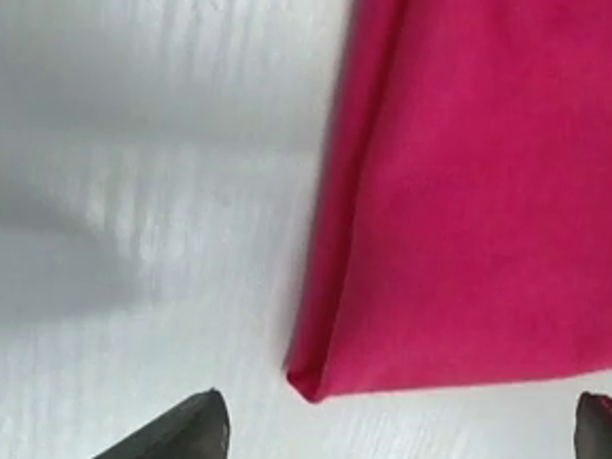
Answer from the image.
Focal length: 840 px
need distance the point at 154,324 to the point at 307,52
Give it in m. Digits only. 0.061
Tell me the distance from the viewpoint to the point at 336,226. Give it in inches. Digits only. 6.9
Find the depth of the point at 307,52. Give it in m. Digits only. 0.159
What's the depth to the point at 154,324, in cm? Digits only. 16.9
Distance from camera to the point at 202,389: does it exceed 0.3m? Nope.
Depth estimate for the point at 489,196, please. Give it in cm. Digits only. 18.5
